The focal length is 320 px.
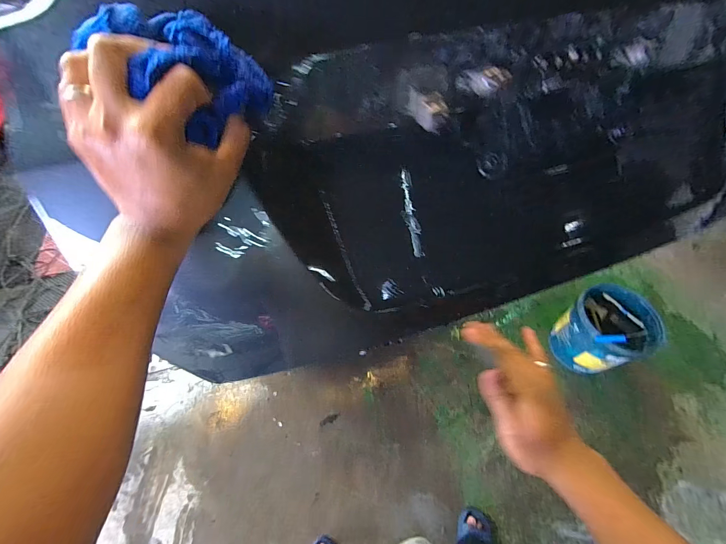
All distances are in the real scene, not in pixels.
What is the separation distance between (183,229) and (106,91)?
101 millimetres

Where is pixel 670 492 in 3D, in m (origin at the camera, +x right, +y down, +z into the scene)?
(1.219, 0.872, 1.281)

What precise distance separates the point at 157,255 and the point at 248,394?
4.384 feet

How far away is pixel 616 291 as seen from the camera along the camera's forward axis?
4.822 feet

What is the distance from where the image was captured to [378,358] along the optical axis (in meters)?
1.509

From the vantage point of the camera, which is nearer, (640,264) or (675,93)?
(675,93)

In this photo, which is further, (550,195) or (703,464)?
(703,464)

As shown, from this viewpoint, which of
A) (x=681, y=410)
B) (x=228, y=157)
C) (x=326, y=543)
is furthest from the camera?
(x=681, y=410)

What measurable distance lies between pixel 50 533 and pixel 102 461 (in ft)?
0.124

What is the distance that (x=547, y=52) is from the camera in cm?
37.2

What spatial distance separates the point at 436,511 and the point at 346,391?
1.816ft

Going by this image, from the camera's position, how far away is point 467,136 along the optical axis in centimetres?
39.0

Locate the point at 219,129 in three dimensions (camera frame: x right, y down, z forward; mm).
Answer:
(-115, -114, 258)

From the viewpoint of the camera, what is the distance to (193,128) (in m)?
0.240

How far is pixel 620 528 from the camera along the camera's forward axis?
0.987 ft

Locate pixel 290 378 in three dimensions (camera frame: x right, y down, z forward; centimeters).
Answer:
(-32.4, 47.6, 144.8)

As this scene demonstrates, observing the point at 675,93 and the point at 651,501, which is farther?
the point at 651,501

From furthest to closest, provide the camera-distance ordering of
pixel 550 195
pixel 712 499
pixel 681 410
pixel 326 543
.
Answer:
1. pixel 681 410
2. pixel 712 499
3. pixel 326 543
4. pixel 550 195

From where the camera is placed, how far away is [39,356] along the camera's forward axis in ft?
0.691

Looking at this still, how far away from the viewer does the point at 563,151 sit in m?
0.438

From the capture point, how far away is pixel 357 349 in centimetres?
150.5

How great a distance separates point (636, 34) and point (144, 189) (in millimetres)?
583

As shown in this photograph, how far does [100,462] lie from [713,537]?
78.78 inches
